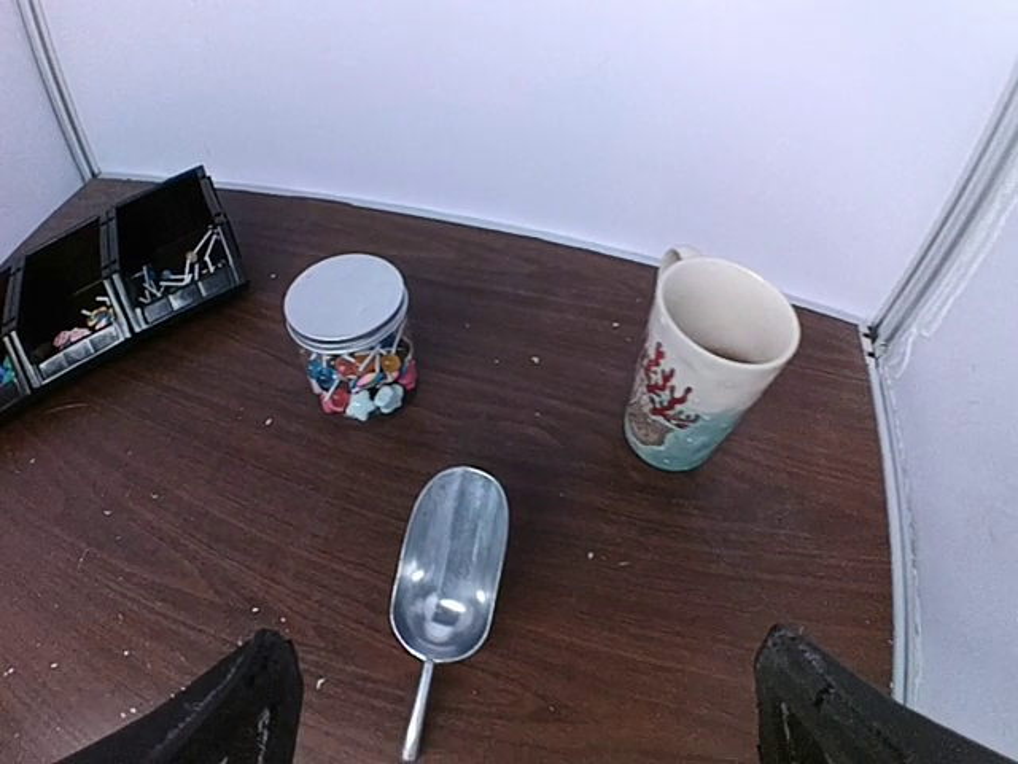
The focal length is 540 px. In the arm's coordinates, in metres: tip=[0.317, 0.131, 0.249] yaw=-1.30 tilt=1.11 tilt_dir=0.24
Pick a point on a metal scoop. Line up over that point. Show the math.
Metal scoop: at (457, 532)
Where the gripper would land: (504, 727)
Offset right in the picture ≈ -0.027 m
Offset up in the picture ≈ 0.107 m
Picture right, in the arm's axes = (cos(yaw), sin(yaw)) = (cos(-1.30), sin(-1.30)) = (0.267, -0.964)
Picture up, in the arm's axes = (-sin(yaw), cos(yaw)) = (0.964, 0.267)
Move = offset right × picture right + offset up × picture up = -0.027 × (0.267, -0.964) + 0.107 × (0.964, 0.267) = (0.096, 0.055) m
New position = tip + move = (0.317, 0.131) + (0.096, 0.055) = (0.413, 0.186) m
Distance to move = √(0.096² + 0.055²) = 0.111 m
Lined up to begin with (within 0.02 m)? 0.111 ≥ 0.02, so no
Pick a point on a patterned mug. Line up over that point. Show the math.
Patterned mug: at (722, 330)
Where the gripper would land: (504, 727)
Offset right in the picture ≈ 0.145 m
Offset up in the picture ≈ 0.230 m
Picture right, in the arm's axes = (cos(yaw), sin(yaw)) = (cos(-1.30), sin(-1.30)) = (0.267, -0.964)
Picture up, in the arm's axes = (-sin(yaw), cos(yaw)) = (0.964, 0.267)
Move = offset right × picture right + offset up × picture up = 0.145 × (0.267, -0.964) + 0.230 × (0.964, 0.267) = (0.260, -0.078) m
New position = tip + move = (0.317, 0.131) + (0.260, -0.078) = (0.577, 0.053) m
Distance to move = √(0.260² + (-0.078)²) = 0.271 m
Lined up to begin with (within 0.02 m)? 0.271 ≥ 0.02, so no
